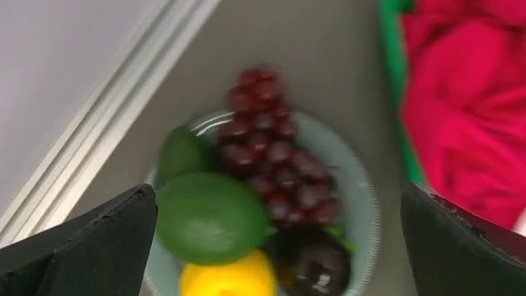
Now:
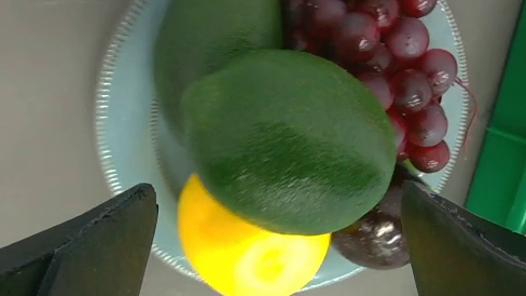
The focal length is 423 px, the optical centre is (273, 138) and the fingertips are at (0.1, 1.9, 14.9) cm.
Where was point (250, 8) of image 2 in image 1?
[184, 161]
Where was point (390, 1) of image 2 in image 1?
[262, 137]
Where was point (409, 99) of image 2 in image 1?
[280, 183]
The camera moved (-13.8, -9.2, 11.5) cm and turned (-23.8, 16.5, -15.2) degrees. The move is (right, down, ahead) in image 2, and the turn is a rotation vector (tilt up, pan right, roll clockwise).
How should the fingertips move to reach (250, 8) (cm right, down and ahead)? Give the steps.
Match in image 1: (184, 161)
Lens distortion: small
Corrected for the turn = (184, 161) rotated by (23.8, -16.5, 15.2) degrees = (53, -79)
Parallax in x = 53 - 250 = -197 px
Pixels from centre = 53 - 273 = -220 px
Depth = (focal length * move right - pixels from centre * move ahead) / parallax = (423 * (-13.8) - (-220) * 11.5) / (-197) = (-5837.4 - (-2530)) / (-197) = -3307.4 / (-197) = 16.8 cm
Right of the camera = (x - centre x) * depth / focal length = (250 - 273) * 16.8 / 423 = -0.9 cm
Down from the camera = (y - centre y) * depth / focal length = (8 - 138) * 16.8 / 423 = -5.2 cm
From the fingertips = (right, down, depth) - fingertips = (-0.9, -5.2, 16.8) - (0.1, 1.9, 14.9) = (-1.0, -7.1, 1.9) cm
Would the fingertips close on that exact spot? no
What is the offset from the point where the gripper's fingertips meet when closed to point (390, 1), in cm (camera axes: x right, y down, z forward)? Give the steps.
Match in image 1: (262, 137)
Lens distortion: small
Corrected for the turn = (262, 137) rotated by (23.8, -16.5, 15.2) degrees = (155, -76)
Parallax in x = 155 - 390 = -235 px
Pixels from centre = 155 - 273 = -118 px
Depth = (focal length * move right - pixels from centre * move ahead) / parallax = (423 * (-13.8) - (-118) * 11.5) / (-235) = (-5837.4 - (-1357)) / (-235) = -4480.4 / (-235) = 19.1 cm
Right of the camera = (x - centre x) * depth / focal length = (390 - 273) * 19.1 / 423 = 5.3 cm
Down from the camera = (y - centre y) * depth / focal length = (1 - 138) * 19.1 / 423 = -6.2 cm
From the fingertips = (right, down, depth) - fingertips = (5.3, -6.2, 19.1) - (0.1, 1.9, 14.9) = (5.2, -8.1, 4.2) cm
Would the fingertips close on that exact spot? no
